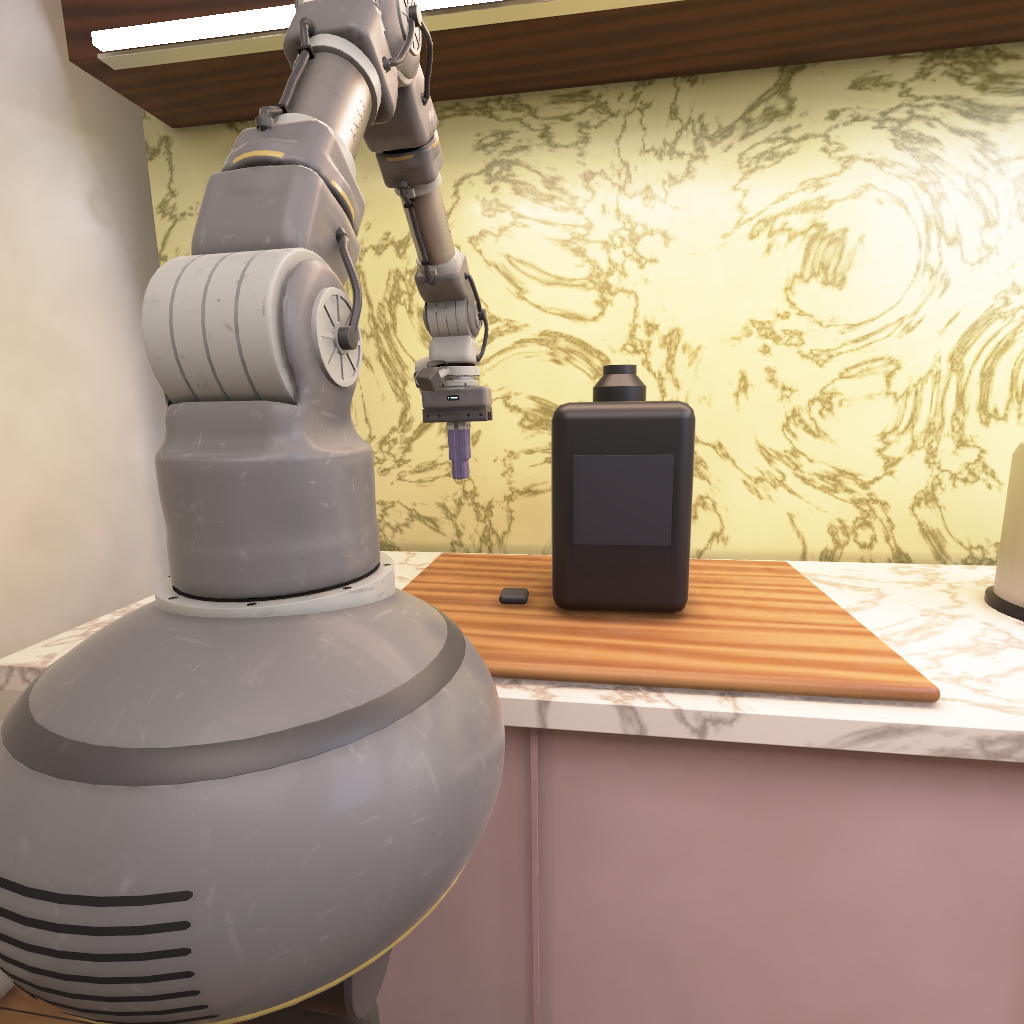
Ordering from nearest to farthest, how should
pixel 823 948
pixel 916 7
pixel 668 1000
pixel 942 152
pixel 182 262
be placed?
pixel 182 262
pixel 823 948
pixel 668 1000
pixel 916 7
pixel 942 152

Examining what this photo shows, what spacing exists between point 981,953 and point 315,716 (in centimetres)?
97.5

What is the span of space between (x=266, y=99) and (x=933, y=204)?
1463mm

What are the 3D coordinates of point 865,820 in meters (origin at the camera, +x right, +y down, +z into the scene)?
(0.462, 0.403, 0.741)

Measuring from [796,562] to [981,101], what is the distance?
1.00 meters

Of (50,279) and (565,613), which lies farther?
(50,279)

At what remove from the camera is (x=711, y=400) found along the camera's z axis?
131.9 centimetres

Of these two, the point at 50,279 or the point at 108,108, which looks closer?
the point at 50,279

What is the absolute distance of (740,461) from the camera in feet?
4.37

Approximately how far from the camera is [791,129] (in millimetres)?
1198

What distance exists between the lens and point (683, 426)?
33.14 inches

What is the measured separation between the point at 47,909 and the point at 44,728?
86 mm

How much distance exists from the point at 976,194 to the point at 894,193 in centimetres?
15.6

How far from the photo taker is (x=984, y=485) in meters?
1.26

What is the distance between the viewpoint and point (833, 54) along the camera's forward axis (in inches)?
45.05

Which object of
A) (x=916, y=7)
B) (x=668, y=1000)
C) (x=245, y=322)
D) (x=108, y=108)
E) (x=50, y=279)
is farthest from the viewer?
(x=108, y=108)

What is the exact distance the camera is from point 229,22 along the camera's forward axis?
1001mm

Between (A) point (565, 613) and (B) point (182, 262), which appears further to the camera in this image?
(A) point (565, 613)

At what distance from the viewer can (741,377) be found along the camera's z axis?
4.266 ft

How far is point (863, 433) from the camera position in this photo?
1.28m

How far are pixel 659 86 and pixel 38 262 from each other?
1451mm

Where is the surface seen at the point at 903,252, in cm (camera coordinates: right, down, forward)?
(83.3, -55.2, 120.7)

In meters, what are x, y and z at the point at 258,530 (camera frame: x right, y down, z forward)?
(-0.157, 0.011, 0.350)
